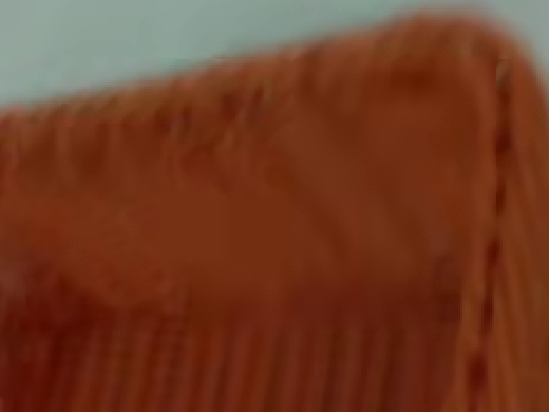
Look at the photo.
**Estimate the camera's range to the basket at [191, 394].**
0.445 m

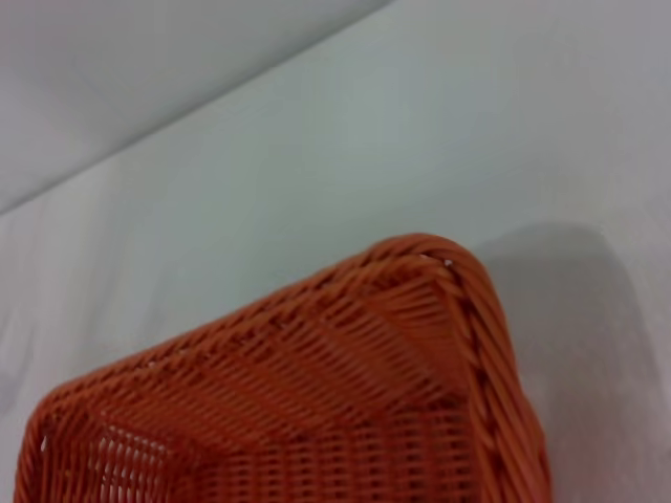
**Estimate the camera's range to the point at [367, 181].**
0.406 m

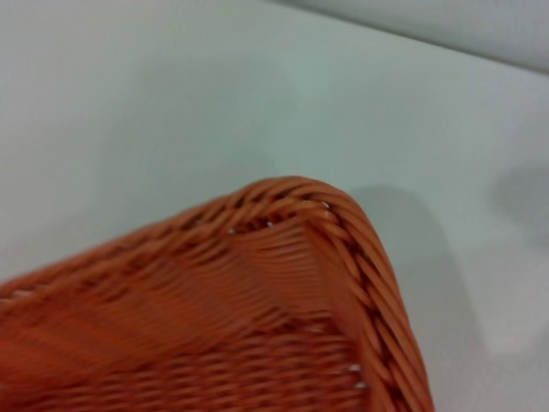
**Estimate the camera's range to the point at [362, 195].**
0.348 m

